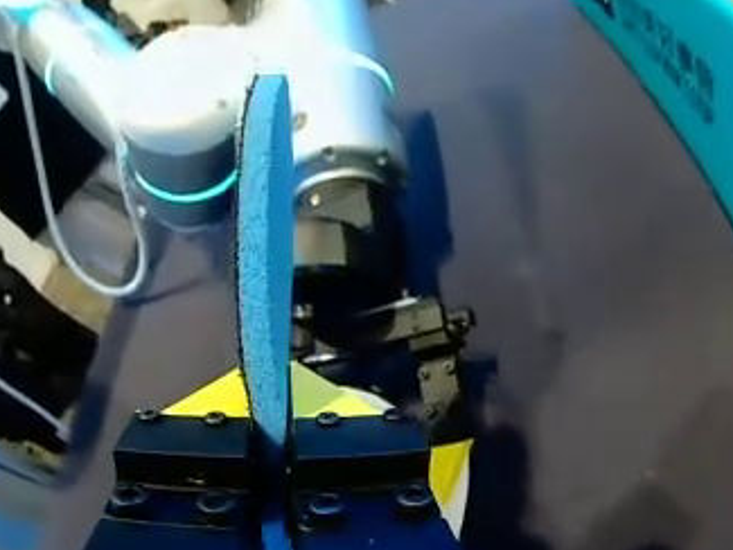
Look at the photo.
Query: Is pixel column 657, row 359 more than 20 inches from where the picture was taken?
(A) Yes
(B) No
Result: B
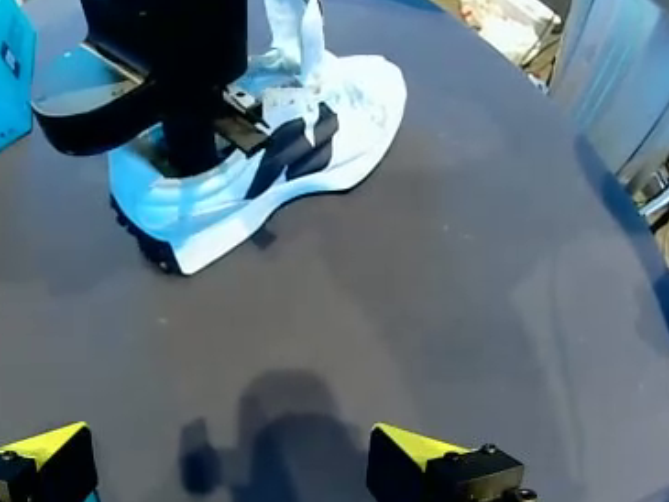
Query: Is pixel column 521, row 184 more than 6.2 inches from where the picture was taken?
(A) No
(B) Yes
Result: B
